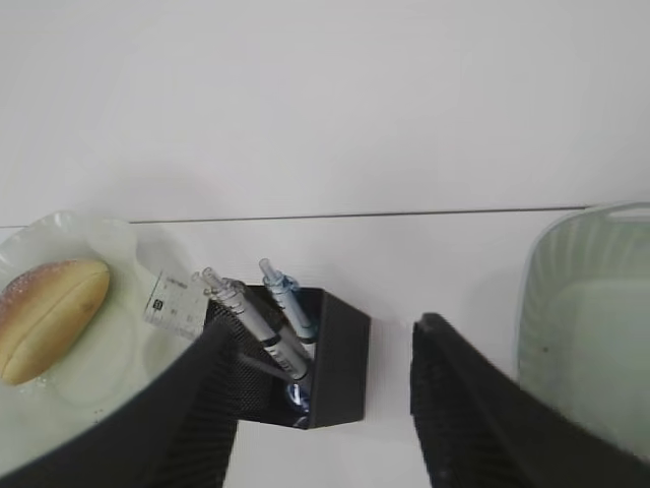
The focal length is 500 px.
fingertips to the white pen @ (x=280, y=285) along approach axis (millimetres) = 125
the white pen @ (x=280, y=285) L-R distance from jaws (millimetres; use signs: + is right) = -20
